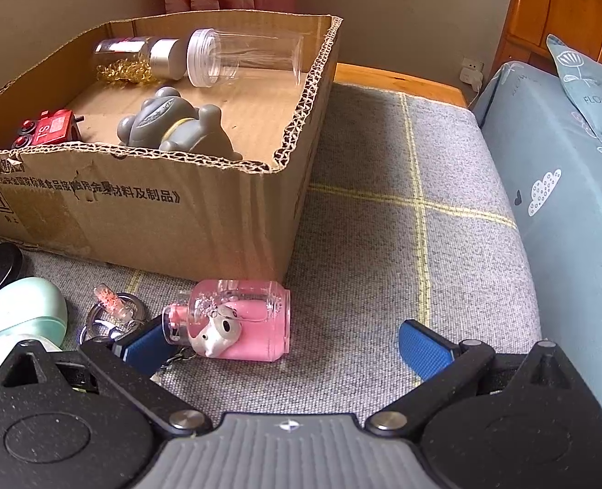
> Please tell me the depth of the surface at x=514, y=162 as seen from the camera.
29.6 inches
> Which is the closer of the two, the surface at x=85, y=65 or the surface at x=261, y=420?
The surface at x=261, y=420
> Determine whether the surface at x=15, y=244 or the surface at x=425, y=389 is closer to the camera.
The surface at x=425, y=389
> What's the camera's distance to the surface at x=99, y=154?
4.0 inches
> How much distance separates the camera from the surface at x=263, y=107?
9.8 inches
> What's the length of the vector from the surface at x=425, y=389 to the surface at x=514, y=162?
35.6 inches
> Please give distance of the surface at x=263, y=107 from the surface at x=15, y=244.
8.1 inches
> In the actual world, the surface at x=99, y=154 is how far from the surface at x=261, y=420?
3.9 inches
